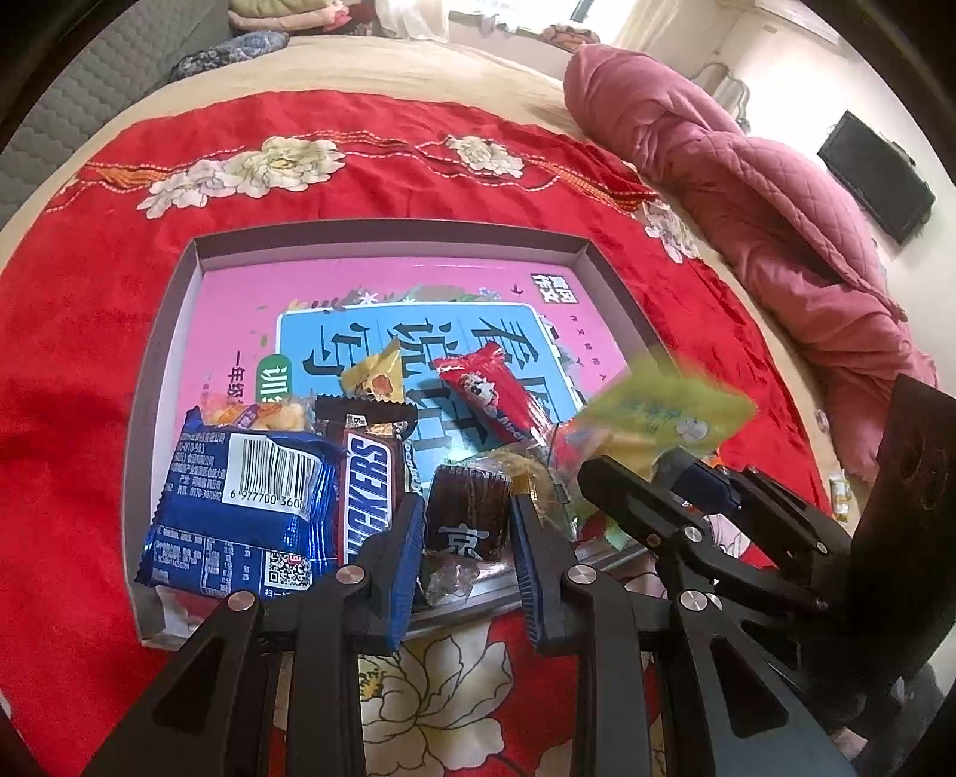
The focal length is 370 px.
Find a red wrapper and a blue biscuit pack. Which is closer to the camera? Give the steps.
Red wrapper: at (479, 376), depth ~ 17.9 cm
Blue biscuit pack: at (247, 502), depth ~ 8.9 cm
Comparison: 8.9 < 17.9
Answer: blue biscuit pack
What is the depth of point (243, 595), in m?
0.065
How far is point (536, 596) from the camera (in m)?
0.075
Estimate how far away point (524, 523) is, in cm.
10.1
